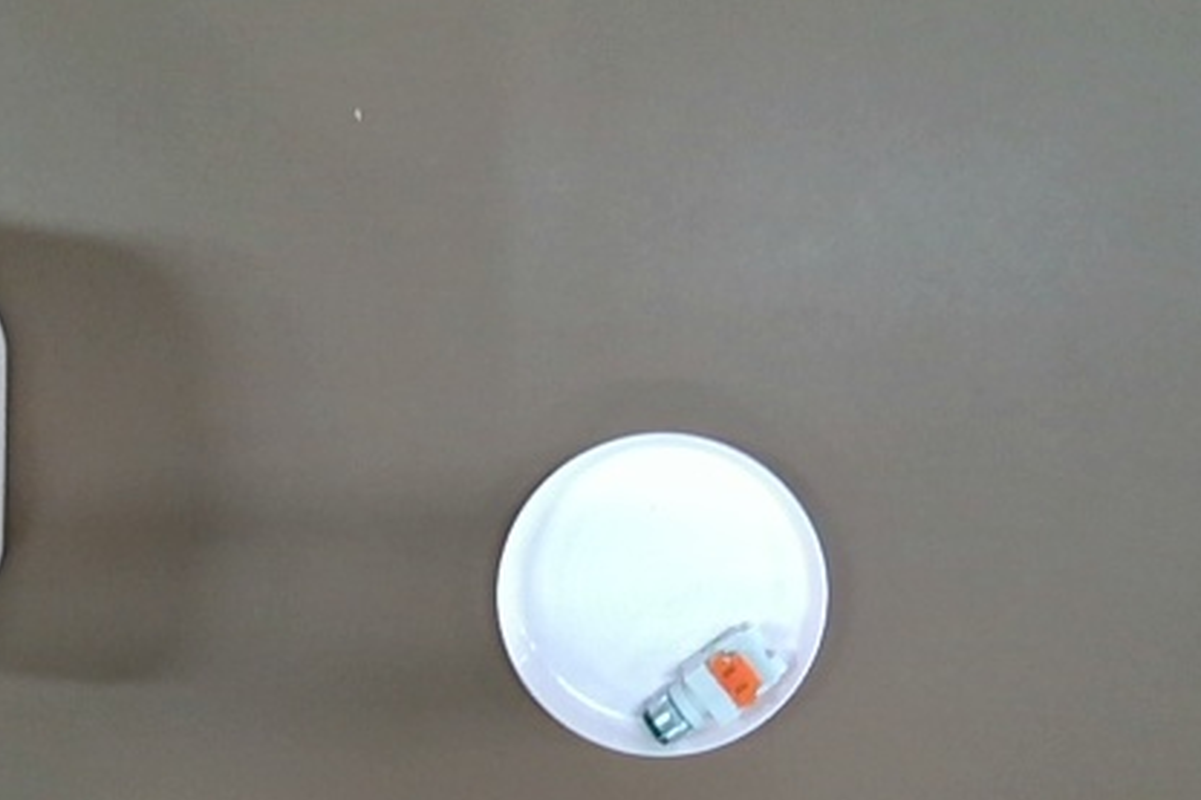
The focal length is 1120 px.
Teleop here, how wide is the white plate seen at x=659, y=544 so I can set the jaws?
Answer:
7.2in, roughly.
